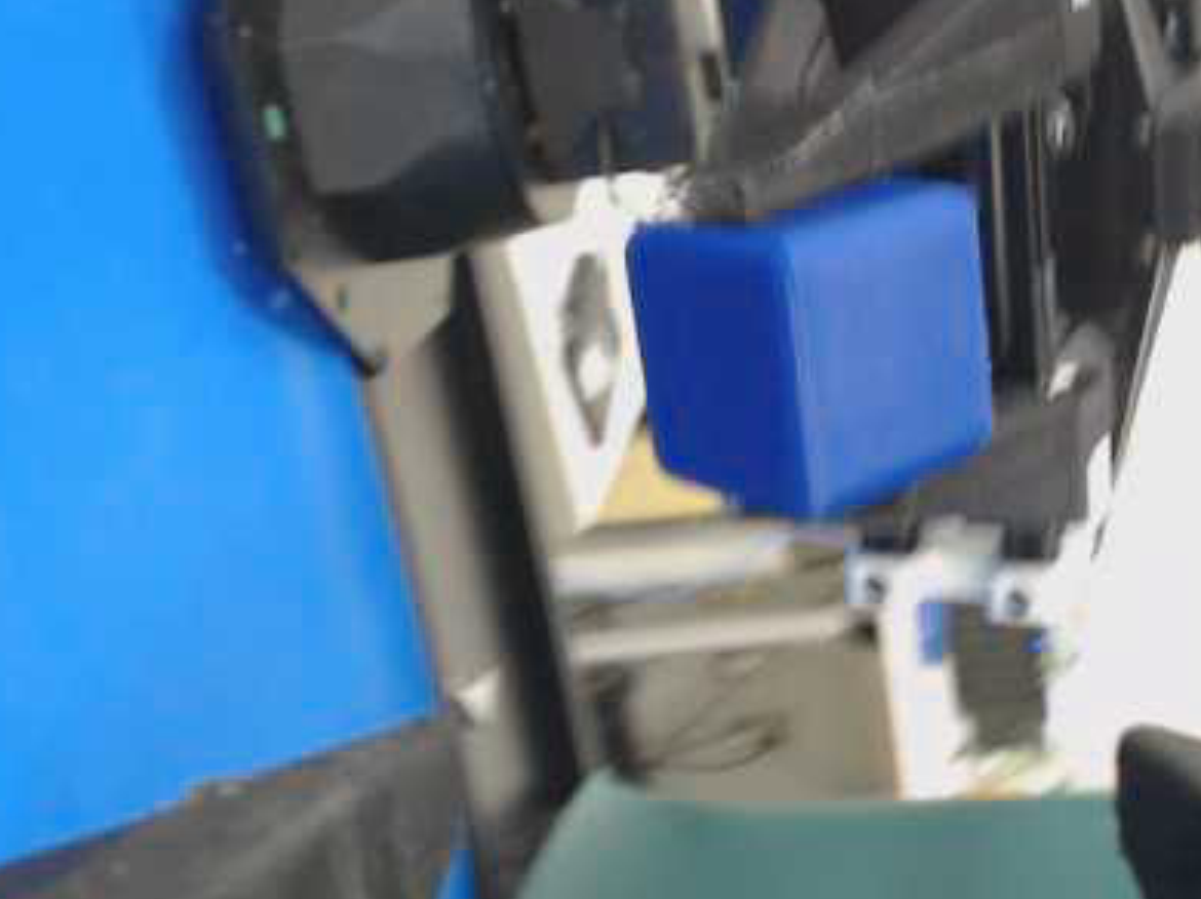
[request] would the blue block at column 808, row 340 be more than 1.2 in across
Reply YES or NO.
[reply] YES
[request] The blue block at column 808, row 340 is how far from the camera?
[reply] 0.273 m
